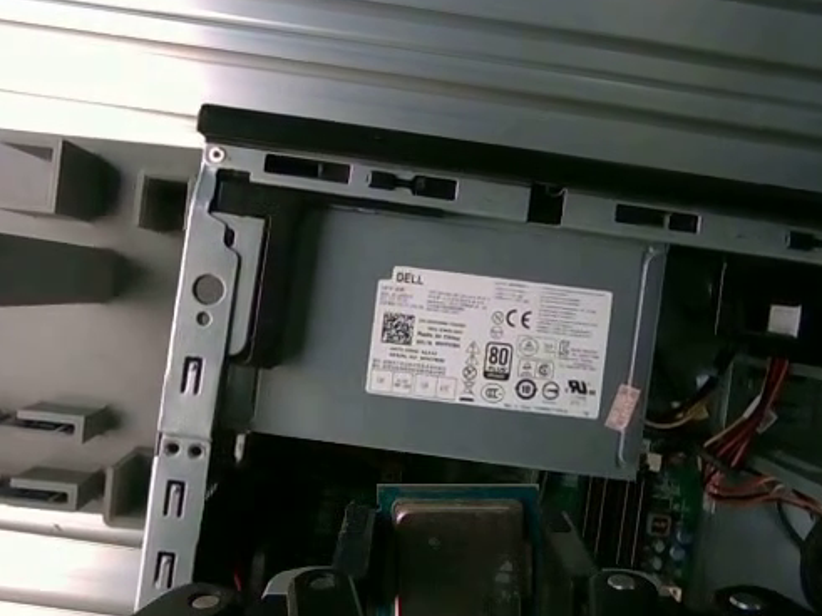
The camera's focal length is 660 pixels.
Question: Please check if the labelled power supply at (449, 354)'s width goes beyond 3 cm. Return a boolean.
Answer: True

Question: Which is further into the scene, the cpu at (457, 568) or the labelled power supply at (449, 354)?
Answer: The labelled power supply

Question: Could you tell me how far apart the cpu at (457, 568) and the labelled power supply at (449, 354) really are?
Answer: 8 cm

